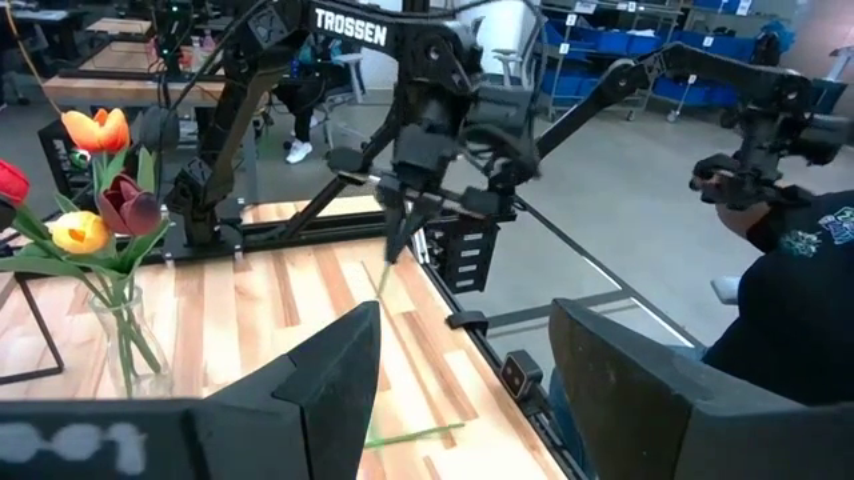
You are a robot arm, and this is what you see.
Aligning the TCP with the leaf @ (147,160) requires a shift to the left.
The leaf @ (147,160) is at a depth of 0.42m.
